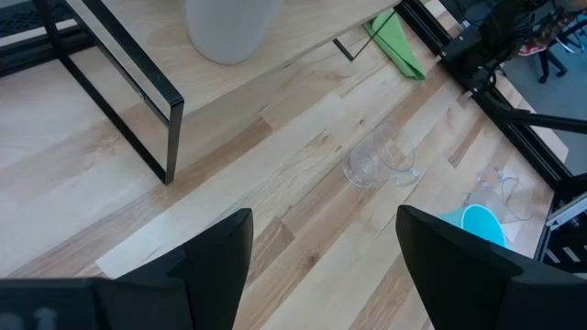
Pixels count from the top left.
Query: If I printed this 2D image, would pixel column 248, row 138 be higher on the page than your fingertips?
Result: yes
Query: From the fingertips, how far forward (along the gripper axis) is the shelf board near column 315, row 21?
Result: 281 millimetres
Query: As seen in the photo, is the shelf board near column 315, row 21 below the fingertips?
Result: no
